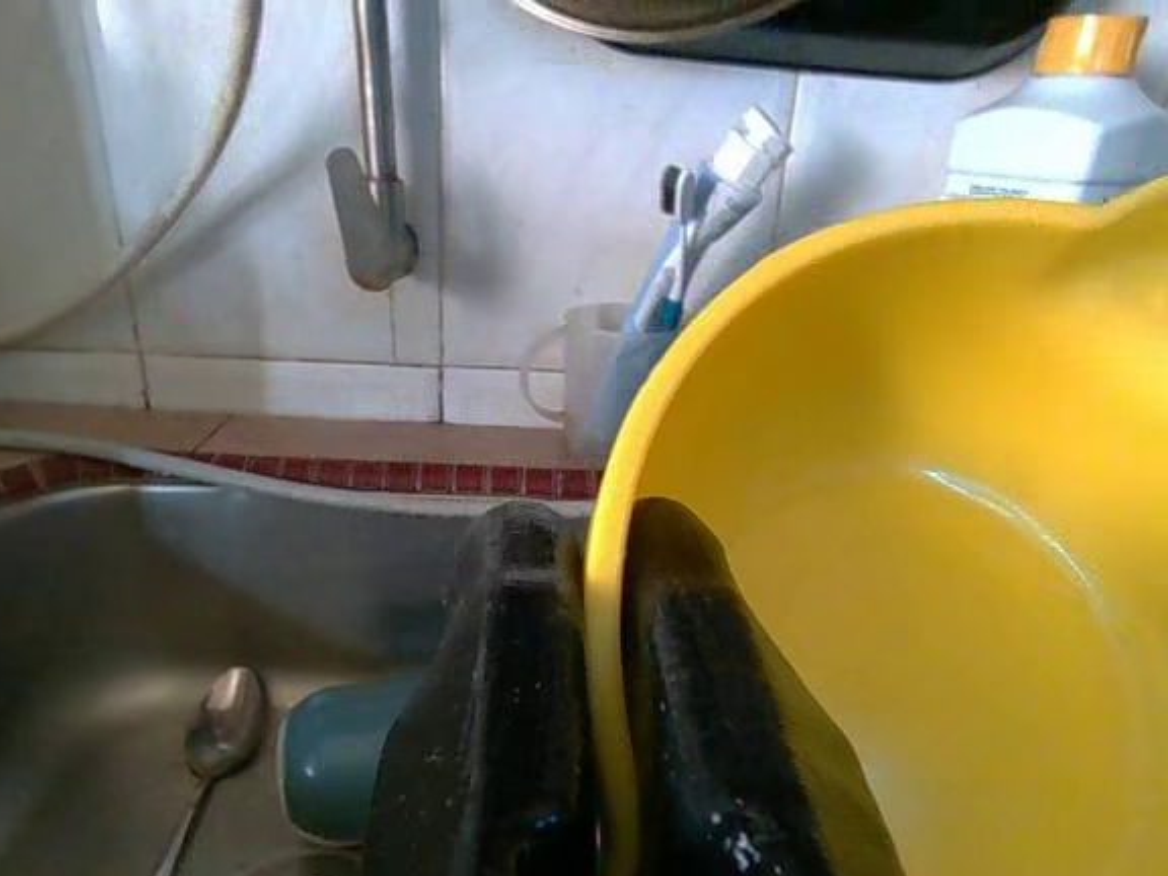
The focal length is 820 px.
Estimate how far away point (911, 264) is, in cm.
10.5
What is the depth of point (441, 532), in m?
0.445
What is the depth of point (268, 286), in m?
0.487
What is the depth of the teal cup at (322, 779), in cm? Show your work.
True span ≈ 7.3 cm
Edges: (302, 833), (357, 685)
Span in pixels = √((357 - 302)² + (833 - 685)²) = 158 px
Distance from the camera = focal length · true span / span in pixels = 820 · 7.3 / 158 = 37.9 cm
